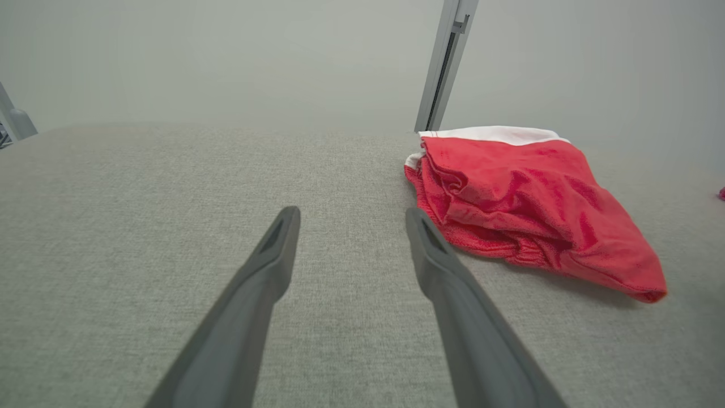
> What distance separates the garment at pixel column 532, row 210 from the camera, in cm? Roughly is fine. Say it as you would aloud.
eighteen centimetres
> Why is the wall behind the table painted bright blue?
The wall isn't bright blue; it is a pale, greyish white.
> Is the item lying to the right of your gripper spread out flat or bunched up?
Bunched up
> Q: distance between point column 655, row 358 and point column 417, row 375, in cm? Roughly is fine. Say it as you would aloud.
fifteen centimetres
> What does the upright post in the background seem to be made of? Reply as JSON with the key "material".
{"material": "metal"}
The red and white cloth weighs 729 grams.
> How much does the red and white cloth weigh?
729 grams
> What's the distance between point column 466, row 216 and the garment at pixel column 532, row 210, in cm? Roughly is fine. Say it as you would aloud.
four centimetres
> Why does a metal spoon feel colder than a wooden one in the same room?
Metal conducts heat away from your hand faster than wood does, so it feels colder even at the same temperature.
